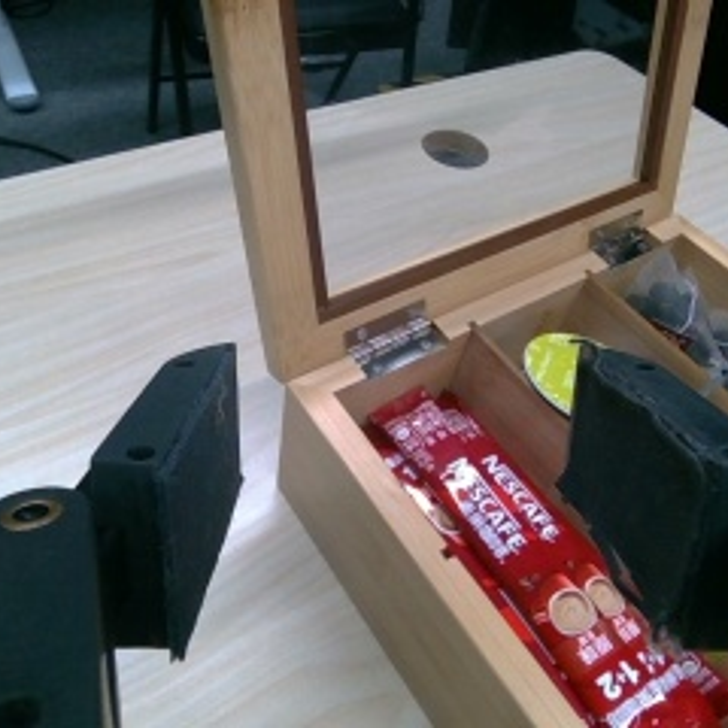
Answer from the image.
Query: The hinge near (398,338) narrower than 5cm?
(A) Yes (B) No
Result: A
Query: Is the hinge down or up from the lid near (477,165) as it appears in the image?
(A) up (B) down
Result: B
